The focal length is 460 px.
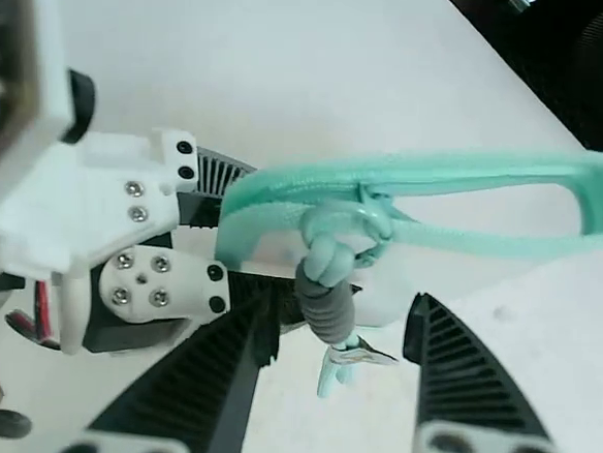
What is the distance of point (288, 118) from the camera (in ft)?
1.27

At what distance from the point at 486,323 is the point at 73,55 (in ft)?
1.24

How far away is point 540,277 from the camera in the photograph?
1.250ft

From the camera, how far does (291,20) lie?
0.43 metres

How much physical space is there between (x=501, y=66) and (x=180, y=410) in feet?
1.57

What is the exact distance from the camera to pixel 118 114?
0.35 metres

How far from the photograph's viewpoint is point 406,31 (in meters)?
0.46

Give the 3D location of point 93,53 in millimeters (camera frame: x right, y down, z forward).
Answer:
(-163, -135, 371)

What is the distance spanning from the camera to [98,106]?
13.94 inches

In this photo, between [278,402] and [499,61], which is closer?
[278,402]

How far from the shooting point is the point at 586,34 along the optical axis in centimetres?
62.0

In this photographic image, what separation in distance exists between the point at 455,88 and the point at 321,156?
0.530ft

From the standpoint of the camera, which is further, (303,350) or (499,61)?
(499,61)

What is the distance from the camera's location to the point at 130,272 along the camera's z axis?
0.15 m

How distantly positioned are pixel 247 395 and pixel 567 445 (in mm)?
324

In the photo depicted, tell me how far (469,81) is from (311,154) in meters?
0.19

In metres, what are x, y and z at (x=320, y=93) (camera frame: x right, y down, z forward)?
(0.017, -0.115, 0.405)

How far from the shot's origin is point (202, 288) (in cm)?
15.9

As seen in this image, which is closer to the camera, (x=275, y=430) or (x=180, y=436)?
(x=180, y=436)

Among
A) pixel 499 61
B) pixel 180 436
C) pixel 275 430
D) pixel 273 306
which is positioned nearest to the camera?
pixel 180 436

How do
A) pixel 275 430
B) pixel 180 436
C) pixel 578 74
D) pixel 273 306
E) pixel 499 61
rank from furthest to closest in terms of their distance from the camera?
pixel 578 74, pixel 499 61, pixel 275 430, pixel 273 306, pixel 180 436

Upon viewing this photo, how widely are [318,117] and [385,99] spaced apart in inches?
2.71

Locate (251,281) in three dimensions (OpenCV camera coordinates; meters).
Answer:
(-0.019, 0.021, 0.174)
